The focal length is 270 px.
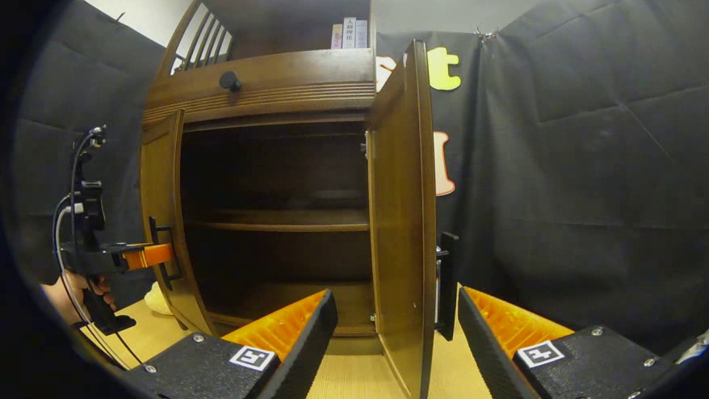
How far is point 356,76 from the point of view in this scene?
44.0 cm

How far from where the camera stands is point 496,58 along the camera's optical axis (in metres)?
0.910

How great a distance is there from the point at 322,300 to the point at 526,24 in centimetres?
124.5

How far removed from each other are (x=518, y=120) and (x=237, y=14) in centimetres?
113.6

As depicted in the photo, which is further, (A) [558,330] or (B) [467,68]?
(B) [467,68]

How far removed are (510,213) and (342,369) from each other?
786 mm

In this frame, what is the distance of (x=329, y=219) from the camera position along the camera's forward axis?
53.6 cm

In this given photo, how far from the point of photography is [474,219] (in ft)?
3.570

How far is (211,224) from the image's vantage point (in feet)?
1.541

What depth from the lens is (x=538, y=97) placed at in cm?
67.0

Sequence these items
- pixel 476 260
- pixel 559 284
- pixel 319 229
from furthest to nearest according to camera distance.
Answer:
pixel 476 260, pixel 559 284, pixel 319 229

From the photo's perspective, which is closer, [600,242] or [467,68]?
[600,242]

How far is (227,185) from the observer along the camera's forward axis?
836 mm

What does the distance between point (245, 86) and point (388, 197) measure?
385 mm

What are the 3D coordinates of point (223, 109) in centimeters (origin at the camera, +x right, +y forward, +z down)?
(-26.9, 44.2, -19.2)

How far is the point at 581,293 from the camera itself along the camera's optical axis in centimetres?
47.4

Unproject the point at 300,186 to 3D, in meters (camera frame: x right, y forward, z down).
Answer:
(-0.173, 0.817, -0.046)

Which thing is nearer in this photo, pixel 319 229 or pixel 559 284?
pixel 319 229

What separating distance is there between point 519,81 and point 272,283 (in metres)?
1.247

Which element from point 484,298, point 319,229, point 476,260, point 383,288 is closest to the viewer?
point 484,298

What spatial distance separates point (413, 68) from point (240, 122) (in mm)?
385

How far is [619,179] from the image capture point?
0.390 meters

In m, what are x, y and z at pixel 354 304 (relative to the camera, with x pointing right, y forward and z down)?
(-0.011, 0.659, 0.327)
